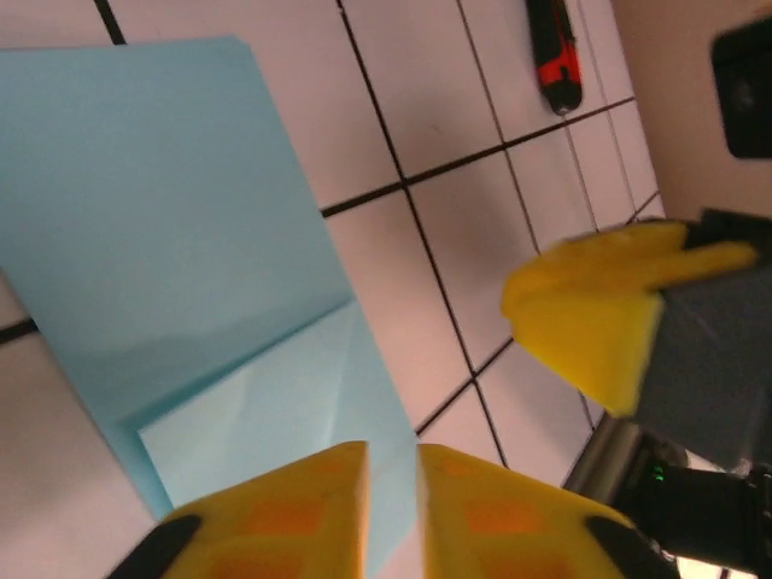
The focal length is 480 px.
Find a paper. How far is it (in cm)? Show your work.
Location: (167, 253)
Edge pixels: (42, 334), (319, 216)
Size in pixels = √((319 - 42)² + (334 - 216)²) = 301 px
Actual size ≈ 9.5 cm
Depth = focal length × actual size / size in pixels = 480 × 9.5 / 301 = 15.1 cm
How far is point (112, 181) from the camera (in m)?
0.132
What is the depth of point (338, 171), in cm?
19.1
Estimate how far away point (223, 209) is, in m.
0.154
